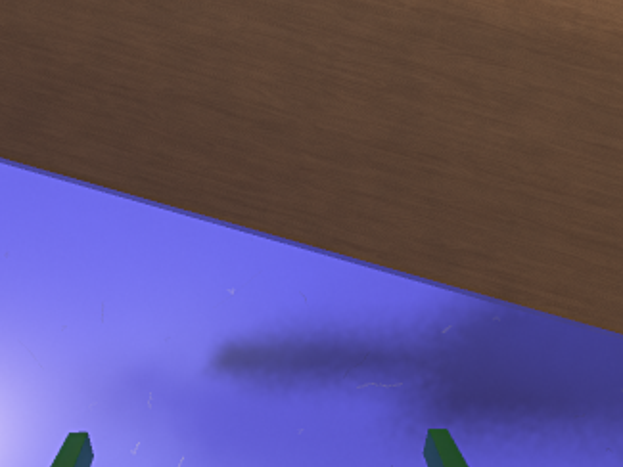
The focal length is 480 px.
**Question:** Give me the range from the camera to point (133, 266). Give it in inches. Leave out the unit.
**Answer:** 6.9

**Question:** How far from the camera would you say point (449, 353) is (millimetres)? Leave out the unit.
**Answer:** 182

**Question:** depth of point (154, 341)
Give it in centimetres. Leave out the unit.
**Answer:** 17.3

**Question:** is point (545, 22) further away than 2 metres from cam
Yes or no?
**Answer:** no

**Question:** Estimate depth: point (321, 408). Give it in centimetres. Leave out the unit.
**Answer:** 17.6

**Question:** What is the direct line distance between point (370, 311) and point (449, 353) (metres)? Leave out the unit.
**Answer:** 0.033

